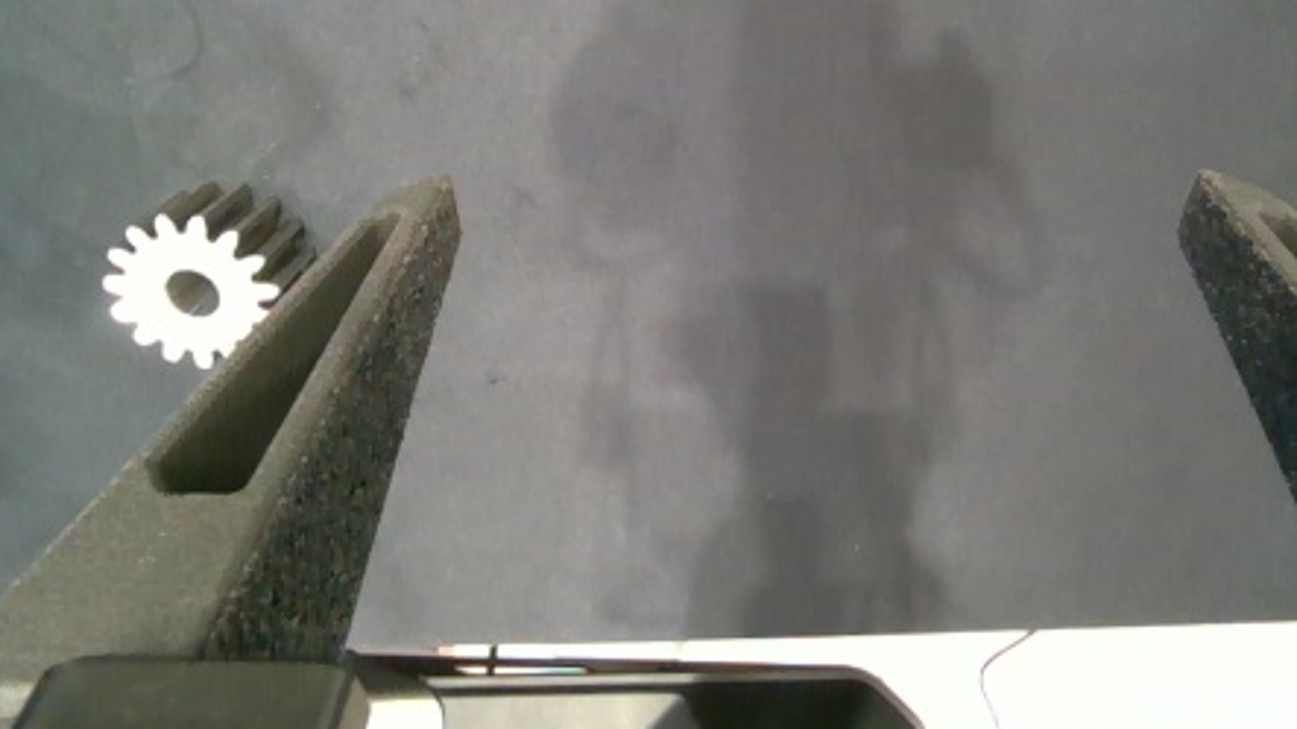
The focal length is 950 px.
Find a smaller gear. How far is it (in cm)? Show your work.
Pixel: (215, 256)
Edges: (133, 334), (268, 200)
Span in pixels = √((268 - 133)² + (334 - 200)²) = 190 px
Physical span ≈ 5.5 cm
Depth = focal length · physical span / span in pixels = 950 · 5.5 / 190 = 27.5 cm
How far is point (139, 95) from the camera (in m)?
0.286
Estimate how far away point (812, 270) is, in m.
0.315
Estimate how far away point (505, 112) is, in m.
0.291
